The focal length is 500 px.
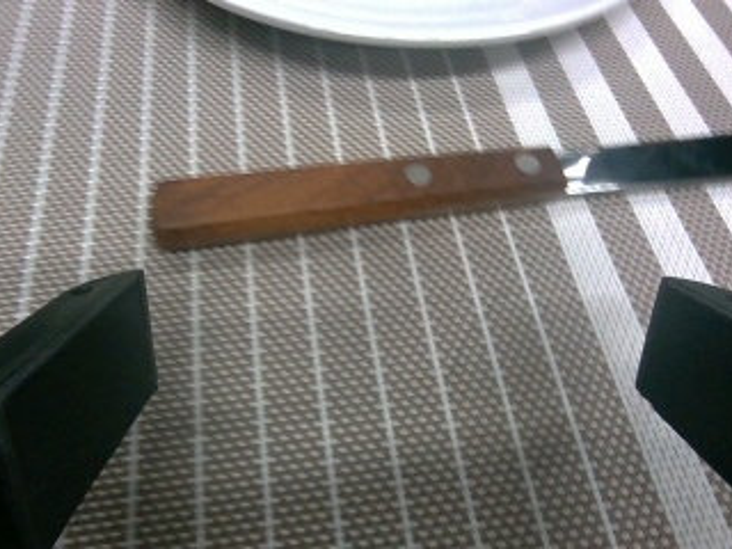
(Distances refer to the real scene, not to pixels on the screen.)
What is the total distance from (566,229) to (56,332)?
112 millimetres

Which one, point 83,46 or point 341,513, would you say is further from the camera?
point 83,46

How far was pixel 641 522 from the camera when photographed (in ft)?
0.318

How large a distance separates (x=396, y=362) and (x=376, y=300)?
0.015 metres

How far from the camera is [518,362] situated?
110mm

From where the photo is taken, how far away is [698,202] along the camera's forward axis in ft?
0.437

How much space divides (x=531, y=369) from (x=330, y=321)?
0.045 m

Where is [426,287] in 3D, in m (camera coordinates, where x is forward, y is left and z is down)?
(0.117, -0.014, 0.003)

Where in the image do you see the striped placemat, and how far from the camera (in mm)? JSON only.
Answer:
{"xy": [415, 401], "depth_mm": 105}

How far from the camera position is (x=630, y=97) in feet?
0.490

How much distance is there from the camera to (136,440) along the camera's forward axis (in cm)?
9.8

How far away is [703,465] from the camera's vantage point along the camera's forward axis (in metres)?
0.103

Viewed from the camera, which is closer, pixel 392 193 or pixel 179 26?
pixel 392 193

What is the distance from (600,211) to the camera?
130mm

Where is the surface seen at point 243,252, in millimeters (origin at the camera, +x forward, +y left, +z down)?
(118, 29, -5)

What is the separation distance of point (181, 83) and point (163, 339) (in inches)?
3.08

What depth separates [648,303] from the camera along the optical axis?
0.389 ft

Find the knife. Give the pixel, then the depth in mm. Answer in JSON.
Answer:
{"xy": [357, 197], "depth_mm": 115}
